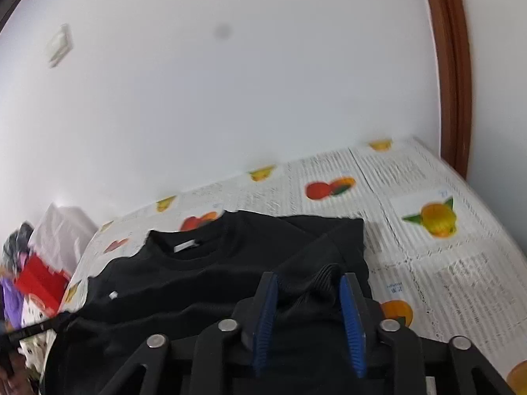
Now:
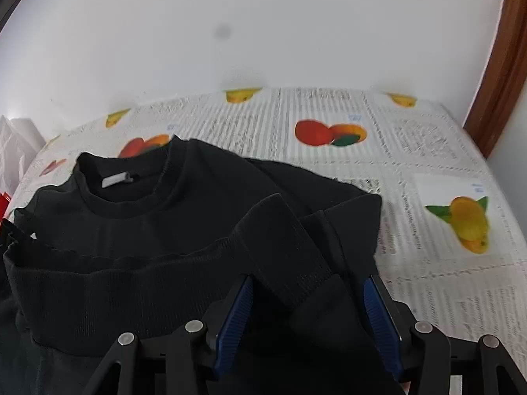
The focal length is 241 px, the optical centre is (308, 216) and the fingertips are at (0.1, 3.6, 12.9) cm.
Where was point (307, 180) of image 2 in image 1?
[317, 221]
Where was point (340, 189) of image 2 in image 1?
[338, 221]
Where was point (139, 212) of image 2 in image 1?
[209, 263]
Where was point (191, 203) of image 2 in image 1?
[247, 249]
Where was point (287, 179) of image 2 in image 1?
[305, 223]
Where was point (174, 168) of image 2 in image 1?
[231, 231]
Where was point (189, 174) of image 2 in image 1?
[242, 233]
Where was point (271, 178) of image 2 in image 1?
[296, 226]
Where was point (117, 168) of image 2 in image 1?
[182, 238]
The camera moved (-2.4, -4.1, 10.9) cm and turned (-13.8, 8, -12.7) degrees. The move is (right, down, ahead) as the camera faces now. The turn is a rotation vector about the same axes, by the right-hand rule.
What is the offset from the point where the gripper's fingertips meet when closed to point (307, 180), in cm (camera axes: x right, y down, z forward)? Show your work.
Match in image 1: (317, 221)
Lens distortion: small
Corrected for the turn = (317, 221) rotated by (13.8, -8, 12.7) degrees = (288, 160)
Shift in y = 160 - 180 = -20 px
Pixels from centre = 160 - 216 = -56 px
Depth = (focal length · move down - pixels from centre · move ahead) / shift = (241 · (-4.1) - (-56) · 10.9) / (-20) = (-988.1 - (-610.4)) / (-20) = -377.7 / (-20) = 18.9 cm
Right of the camera = (x - centre x) · depth / focal length = (307 - 308) · 18.9 / 241 = -0.1 cm
Down from the camera = (y - centre y) · depth / focal length = (180 - 216) · 18.9 / 241 = -2.8 cm
Offset = (right, down, depth) - fingertips = (-0.1, -2.8, 18.9) - (0.1, 3.6, 12.9) = (-0.2, -6.4, 6.0) cm
Between the fingers? no
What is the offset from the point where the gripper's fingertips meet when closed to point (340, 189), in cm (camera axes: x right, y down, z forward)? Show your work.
Match in image 1: (338, 221)
Lens distortion: small
Corrected for the turn = (338, 221) rotated by (13.8, -8, 12.7) degrees = (309, 166)
Shift in x = 309 - 340 = -31 px
Pixels from centre = 309 - 308 = 1 px
Depth = (focal length · move right - pixels from centre · move ahead) / shift = (241 · (-2.4) - 1 · 10.9) / (-31) = (-578.4 - 10.9) / (-31) = -589.3 / (-31) = 19.0 cm
Right of the camera = (x - centre x) · depth / focal length = (340 - 308) · 19.0 / 241 = 2.5 cm
Down from the camera = (y - centre y) · depth / focal length = (189 - 216) · 19.0 / 241 = -2.1 cm
Offset = (right, down, depth) - fingertips = (2.5, -2.1, 19.0) - (0.1, 3.6, 12.9) = (2.4, -5.7, 6.1) cm
Between the fingers? no
